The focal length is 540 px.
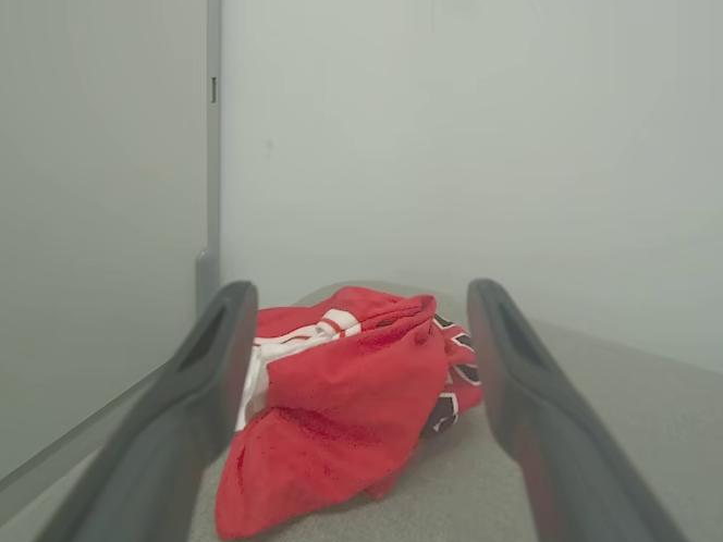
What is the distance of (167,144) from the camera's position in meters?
0.748

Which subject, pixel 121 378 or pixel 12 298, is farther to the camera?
pixel 121 378

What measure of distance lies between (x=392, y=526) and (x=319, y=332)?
0.388 feet

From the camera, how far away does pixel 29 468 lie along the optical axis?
2.317ft

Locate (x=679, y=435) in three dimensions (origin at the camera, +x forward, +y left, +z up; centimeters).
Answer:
(36.5, -22.4, -11.7)

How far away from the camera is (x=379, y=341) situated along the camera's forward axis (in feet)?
1.039

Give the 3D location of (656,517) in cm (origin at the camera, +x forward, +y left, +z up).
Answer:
(6.0, -3.4, -2.9)

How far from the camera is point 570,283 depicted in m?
0.671

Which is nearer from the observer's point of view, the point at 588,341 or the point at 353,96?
the point at 588,341

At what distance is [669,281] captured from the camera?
0.616 meters

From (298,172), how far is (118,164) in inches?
9.68

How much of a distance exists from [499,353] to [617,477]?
0.025 meters

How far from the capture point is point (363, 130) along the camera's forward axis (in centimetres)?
72.8

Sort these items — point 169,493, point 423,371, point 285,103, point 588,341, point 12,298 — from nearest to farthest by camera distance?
point 169,493
point 423,371
point 588,341
point 12,298
point 285,103

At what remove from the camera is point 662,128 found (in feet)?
1.867

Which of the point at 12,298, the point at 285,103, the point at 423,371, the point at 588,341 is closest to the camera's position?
the point at 423,371

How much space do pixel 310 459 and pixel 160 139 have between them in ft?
1.902

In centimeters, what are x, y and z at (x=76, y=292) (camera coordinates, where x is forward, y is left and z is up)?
(68.8, 36.5, -2.7)

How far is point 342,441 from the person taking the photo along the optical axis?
302 mm

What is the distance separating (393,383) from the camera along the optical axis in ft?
0.963

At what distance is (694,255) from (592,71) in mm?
241

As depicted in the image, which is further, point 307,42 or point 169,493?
point 307,42

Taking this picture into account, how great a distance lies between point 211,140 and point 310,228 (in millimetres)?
206
